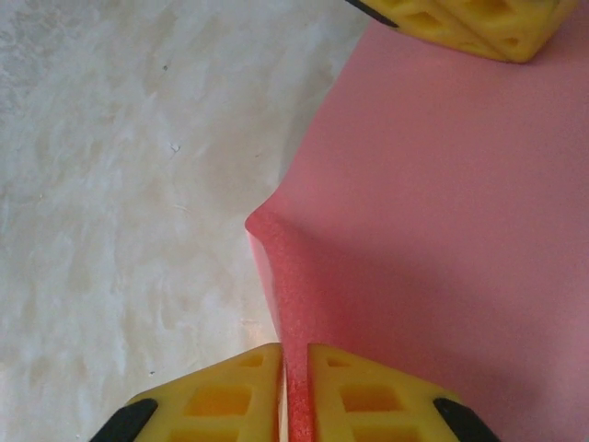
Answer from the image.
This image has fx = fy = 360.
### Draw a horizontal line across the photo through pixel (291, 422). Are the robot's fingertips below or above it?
above

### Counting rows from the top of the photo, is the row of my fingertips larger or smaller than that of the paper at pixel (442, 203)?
larger

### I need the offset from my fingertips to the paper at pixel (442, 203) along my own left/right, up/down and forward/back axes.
3.9 cm right, 3.5 cm up, 2.2 cm forward

